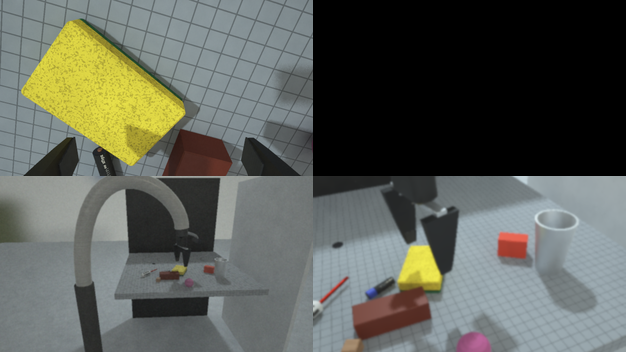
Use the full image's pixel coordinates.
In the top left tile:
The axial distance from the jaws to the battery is 5.0 cm.
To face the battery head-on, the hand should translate 4.9 cm to the left and 5.4 cm down.
